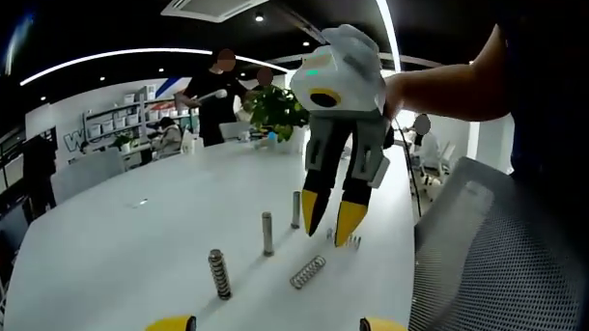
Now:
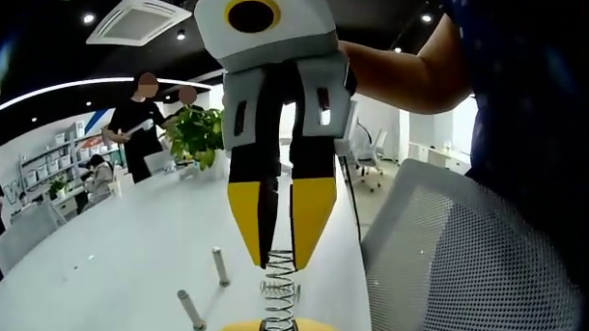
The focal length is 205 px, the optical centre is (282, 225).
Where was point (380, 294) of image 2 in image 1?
[423, 268]
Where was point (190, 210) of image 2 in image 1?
[265, 173]
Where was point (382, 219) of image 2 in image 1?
[436, 208]
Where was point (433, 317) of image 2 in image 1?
[463, 288]
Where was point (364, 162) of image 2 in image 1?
[429, 171]
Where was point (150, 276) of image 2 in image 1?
[223, 214]
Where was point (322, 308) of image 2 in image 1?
[373, 263]
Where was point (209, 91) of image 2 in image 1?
[285, 74]
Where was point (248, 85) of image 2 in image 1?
moved
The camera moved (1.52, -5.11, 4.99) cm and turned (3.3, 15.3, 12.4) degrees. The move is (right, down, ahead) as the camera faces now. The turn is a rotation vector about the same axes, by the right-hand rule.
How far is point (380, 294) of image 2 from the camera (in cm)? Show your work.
Match in image 1: (423, 268)
Lens distortion: too large to triangulate
Depth by eye ≈ 23.7 cm
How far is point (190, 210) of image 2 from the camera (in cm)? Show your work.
Match in image 1: (265, 173)
Lens distortion: too large to triangulate
Depth by eye ≈ 53.3 cm
